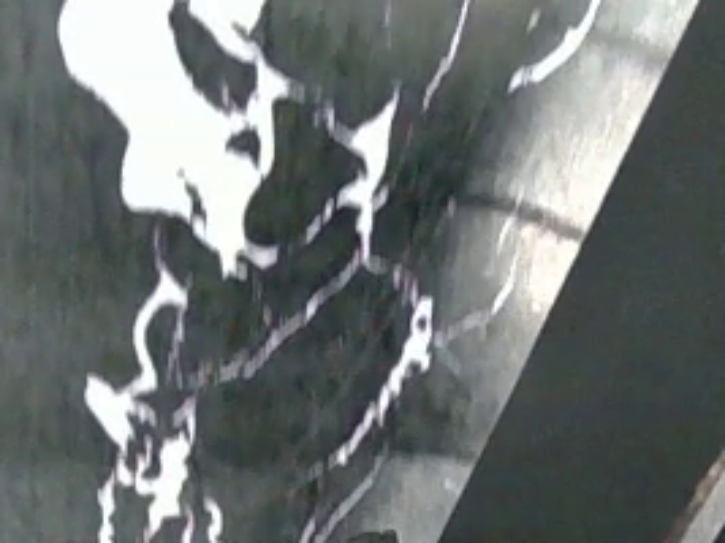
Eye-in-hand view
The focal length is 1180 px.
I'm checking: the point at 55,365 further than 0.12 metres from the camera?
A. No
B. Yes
B
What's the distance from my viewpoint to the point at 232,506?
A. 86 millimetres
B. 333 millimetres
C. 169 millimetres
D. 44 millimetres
C
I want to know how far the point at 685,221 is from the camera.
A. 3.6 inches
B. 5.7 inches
A
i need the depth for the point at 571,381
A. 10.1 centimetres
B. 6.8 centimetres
A
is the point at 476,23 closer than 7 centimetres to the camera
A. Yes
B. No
B
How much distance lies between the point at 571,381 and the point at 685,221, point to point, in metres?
0.018 metres
